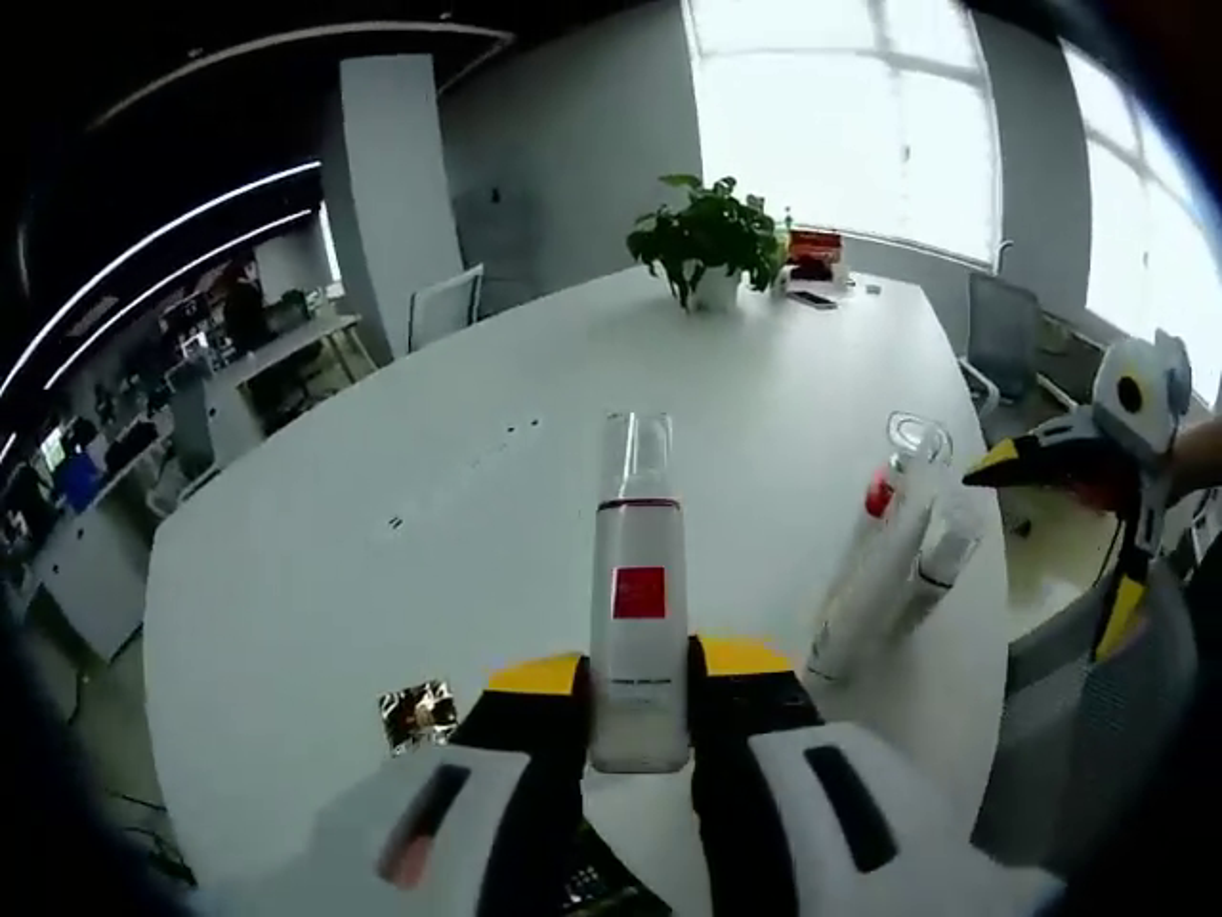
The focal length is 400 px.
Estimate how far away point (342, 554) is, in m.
0.36
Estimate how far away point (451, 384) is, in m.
0.70
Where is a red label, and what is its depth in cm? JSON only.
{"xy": [640, 593], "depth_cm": 10.4}
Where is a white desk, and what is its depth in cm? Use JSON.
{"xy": [382, 535], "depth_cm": 38.5}
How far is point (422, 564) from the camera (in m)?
0.35
